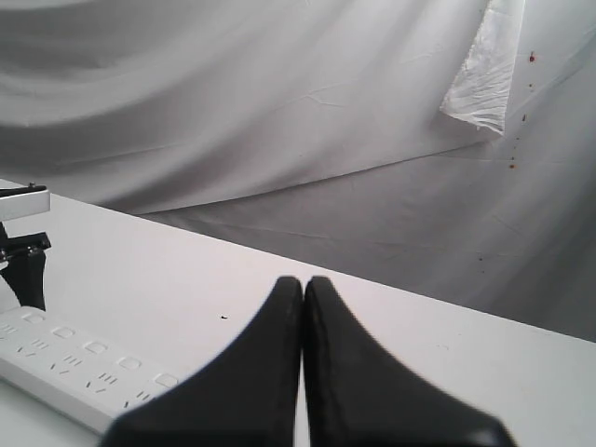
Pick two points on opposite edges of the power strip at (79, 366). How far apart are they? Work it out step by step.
Real span ≈ 7.6 cm
Opposite edges: (58, 411), (94, 337)
Apparent span = √((94 − 58)² + (411 − 337)²) = 82 px
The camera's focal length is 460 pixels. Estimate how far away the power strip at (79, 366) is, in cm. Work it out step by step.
Distance = focal length × real span ÷ apparent span = 460 × 7.6 ÷ 82 = 42.6 cm
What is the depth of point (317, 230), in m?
1.30
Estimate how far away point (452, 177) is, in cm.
116.1
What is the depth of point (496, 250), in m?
1.17
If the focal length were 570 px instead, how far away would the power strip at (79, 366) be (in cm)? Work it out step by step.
Distance = focal length × real span ÷ apparent span = 570 × 7.6 ÷ 82 = 52.8 cm
